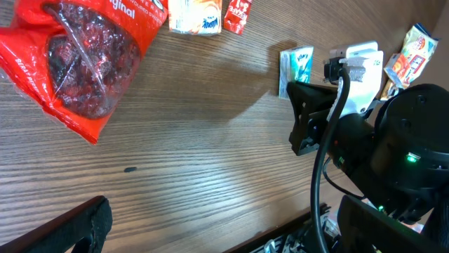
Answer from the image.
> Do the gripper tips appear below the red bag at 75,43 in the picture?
yes
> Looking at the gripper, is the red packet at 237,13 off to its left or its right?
right
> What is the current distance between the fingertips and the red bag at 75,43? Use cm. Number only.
13
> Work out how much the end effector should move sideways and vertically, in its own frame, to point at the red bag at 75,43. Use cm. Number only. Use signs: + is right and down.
(-9, -6)
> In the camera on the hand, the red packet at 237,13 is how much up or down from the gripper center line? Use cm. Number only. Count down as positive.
-7
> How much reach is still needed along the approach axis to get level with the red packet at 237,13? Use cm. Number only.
22
